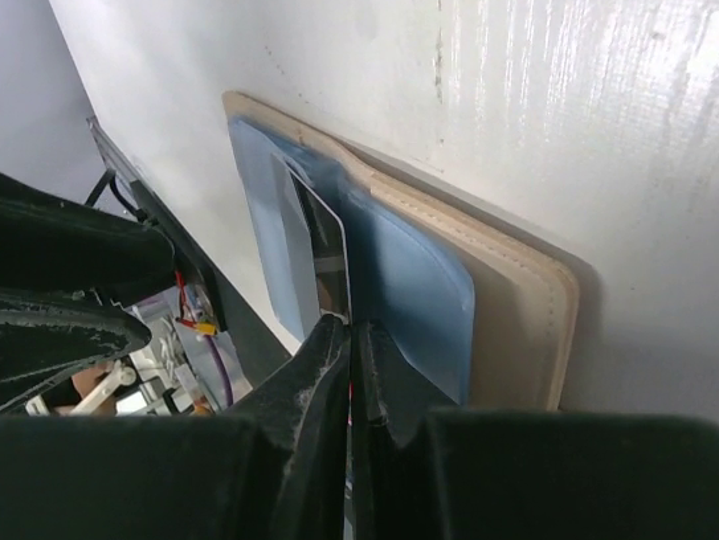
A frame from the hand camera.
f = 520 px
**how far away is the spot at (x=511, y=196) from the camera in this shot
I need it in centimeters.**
10.2 centimeters

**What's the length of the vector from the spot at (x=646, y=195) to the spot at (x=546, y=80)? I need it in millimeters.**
24 millimeters

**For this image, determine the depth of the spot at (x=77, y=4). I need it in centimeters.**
39.5 centimeters

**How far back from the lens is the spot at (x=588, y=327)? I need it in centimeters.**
10.0 centimeters

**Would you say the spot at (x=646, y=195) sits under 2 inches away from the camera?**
no

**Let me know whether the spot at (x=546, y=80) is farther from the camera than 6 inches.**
no

